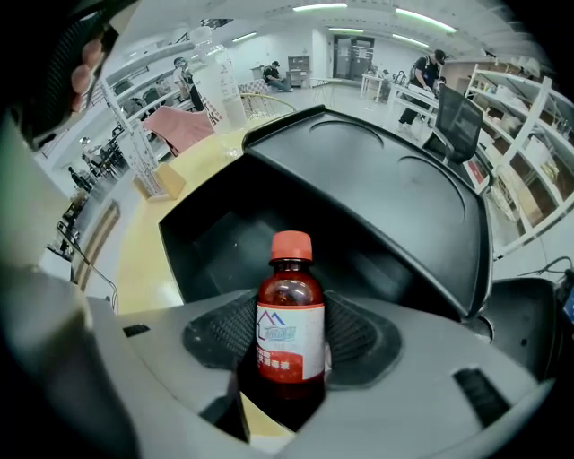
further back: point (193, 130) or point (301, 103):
Point (301, 103)
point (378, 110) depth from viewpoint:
2.29 metres
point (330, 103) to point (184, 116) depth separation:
1.44 metres
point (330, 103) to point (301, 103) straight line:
0.68 metres
